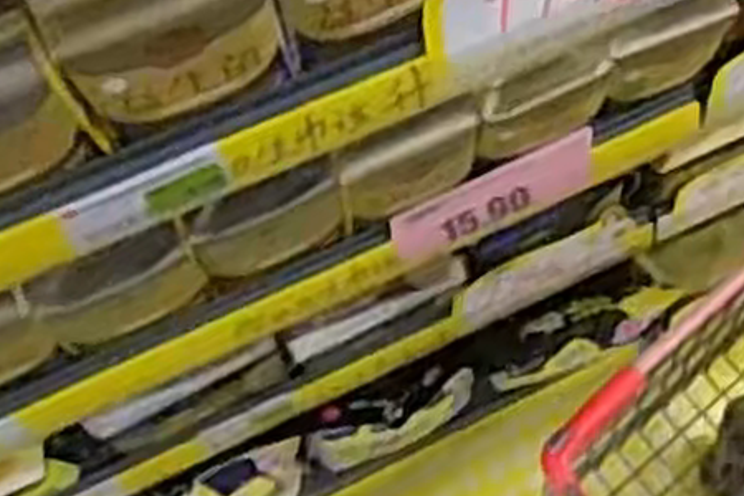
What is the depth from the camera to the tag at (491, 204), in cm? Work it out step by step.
Edge pixels: (393, 246), (591, 154)
Real span across the line of sight ≈ 14.9 cm
Apparent span = √((591 − 393)² + (246 − 154)²) = 218 px
Focal length ≈ 1260 px
Depth = focal length × real span ÷ apparent span = 1260 × 14.9 ÷ 218 = 86.1 cm
